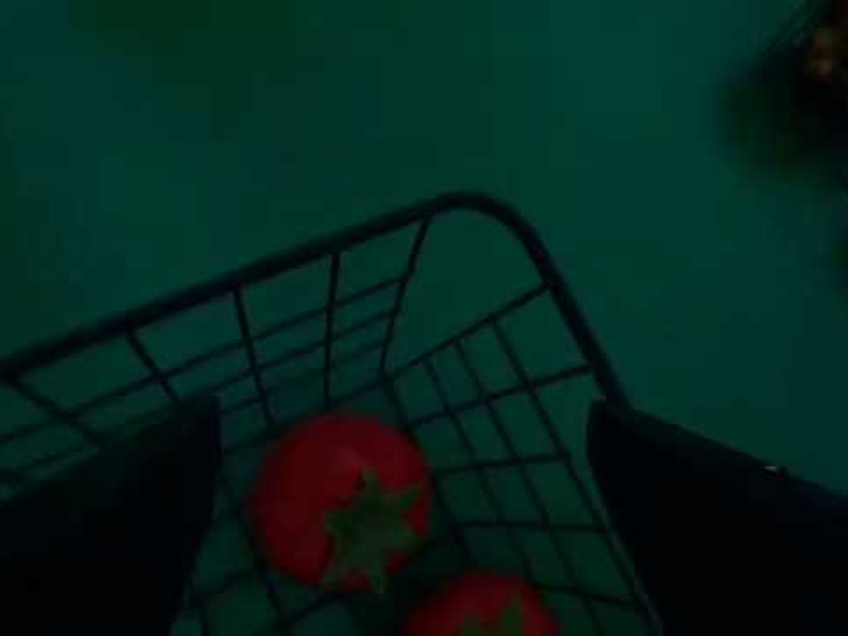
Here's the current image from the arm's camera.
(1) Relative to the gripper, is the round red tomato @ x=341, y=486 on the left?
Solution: Yes.
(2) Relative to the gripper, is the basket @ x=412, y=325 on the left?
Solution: No.
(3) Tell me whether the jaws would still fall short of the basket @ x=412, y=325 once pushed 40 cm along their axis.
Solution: No.
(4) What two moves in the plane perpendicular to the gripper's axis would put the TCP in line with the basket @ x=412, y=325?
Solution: 17 mm right; 46 mm down.
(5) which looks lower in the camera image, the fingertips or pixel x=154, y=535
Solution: Pixel x=154, y=535.
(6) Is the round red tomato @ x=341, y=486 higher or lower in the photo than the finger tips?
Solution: Lower.
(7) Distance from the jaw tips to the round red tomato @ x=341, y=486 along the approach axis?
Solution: 70 mm.
